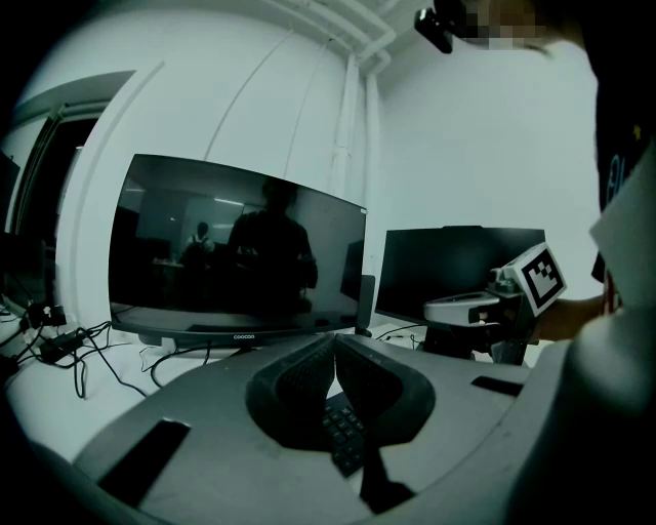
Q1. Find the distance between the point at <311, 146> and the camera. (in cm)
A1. 61.4 centimeters

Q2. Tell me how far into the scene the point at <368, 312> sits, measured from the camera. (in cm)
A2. 62.4 centimeters

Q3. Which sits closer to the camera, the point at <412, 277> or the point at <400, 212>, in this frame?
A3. The point at <412, 277>

